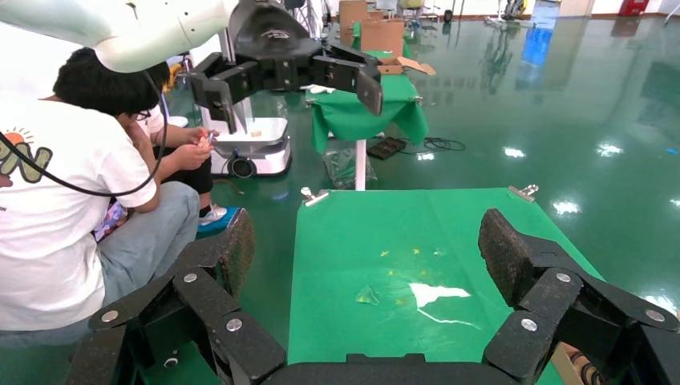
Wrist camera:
Input: How much depth separates pixel <621, 271> from pixel <522, 79> in feet?
Output: Around 6.0 ft, I think.
Input: Distance from pixel <661, 171> to pixel <346, 163> in feet?
Output: Just about 5.9 ft.
Input: What is the true 3D distance from pixel <621, 271> to pixel <522, 79> in feet?
Output: ~7.8 ft
Input: Find how much deeper pixel <439, 158> is than pixel <346, 163> in this image. Give it in feet.
Output: Something like 1.5 ft.
Input: Please tell me the depth of pixel <476, 47> as seen from the camera. Give it in feet.
Output: Maybe 13.2 ft.
Input: What distance is pixel <544, 91> from the camera at in feet?
Output: It's about 9.7 ft away.
Input: Under 3 ft from the camera, pixel <661, 171>? Yes or no?
Output: no
Input: Measure how far pixel <476, 47> and pixel <439, 158> are from each other. Give it in feet.
Output: Around 8.7 ft.
